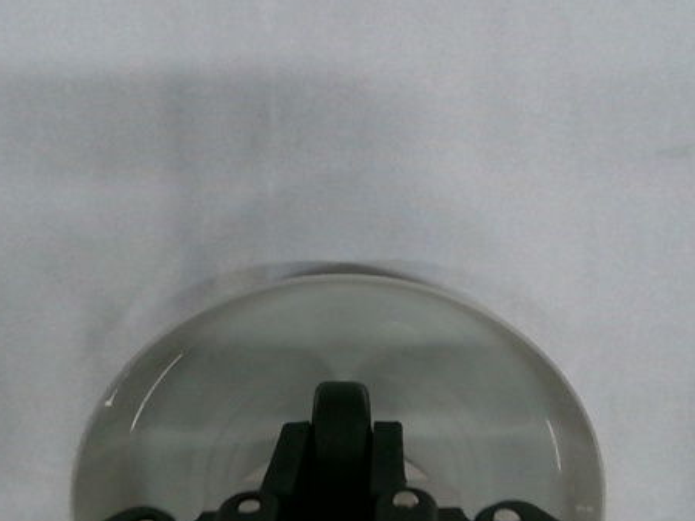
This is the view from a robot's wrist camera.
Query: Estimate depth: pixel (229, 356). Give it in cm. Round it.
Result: It's about 20 centimeters away.
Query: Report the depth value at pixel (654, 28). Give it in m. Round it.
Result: 0.17 meters from the camera.
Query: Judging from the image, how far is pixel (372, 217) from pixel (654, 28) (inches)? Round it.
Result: roughly 4 inches
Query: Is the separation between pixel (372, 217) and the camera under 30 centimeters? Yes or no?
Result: yes
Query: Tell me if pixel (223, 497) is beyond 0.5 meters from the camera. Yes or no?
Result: no
